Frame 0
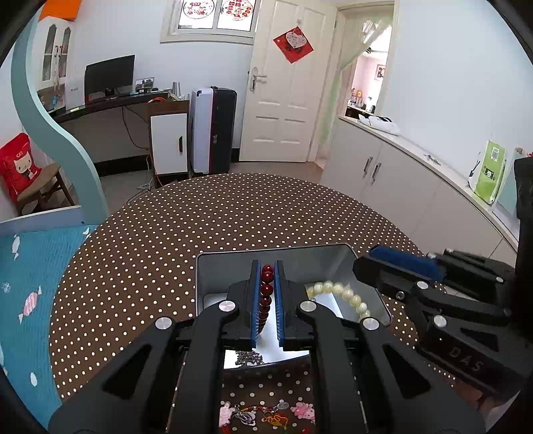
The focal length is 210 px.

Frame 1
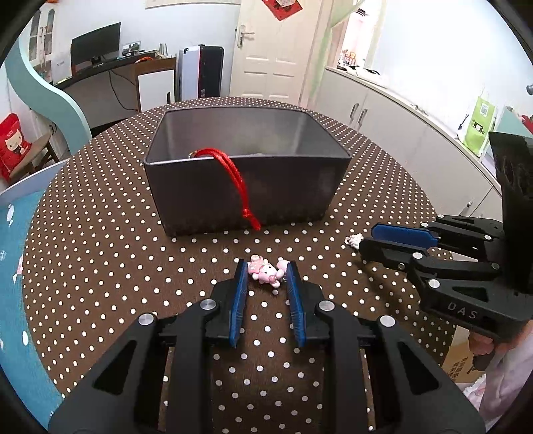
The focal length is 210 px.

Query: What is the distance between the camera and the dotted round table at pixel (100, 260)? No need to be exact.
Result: 0.12 meters.
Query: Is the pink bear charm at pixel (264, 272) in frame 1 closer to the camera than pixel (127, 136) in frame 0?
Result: Yep.
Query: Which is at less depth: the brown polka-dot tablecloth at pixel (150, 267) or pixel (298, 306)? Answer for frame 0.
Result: Pixel (298, 306).
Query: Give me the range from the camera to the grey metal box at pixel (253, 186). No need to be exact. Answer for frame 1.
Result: 0.13 meters.
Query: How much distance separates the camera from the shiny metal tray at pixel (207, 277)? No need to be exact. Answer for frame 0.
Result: 0.17 meters.
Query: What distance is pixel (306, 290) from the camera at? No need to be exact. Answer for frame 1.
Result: 0.09 meters.
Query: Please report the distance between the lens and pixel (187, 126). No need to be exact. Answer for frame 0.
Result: 1.28 meters.
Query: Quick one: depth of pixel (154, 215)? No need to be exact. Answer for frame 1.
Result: 0.16 meters.
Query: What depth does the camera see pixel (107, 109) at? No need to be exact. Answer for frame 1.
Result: 1.38 meters.
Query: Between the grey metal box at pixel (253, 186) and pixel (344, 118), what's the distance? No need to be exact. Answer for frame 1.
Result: 1.14 meters.
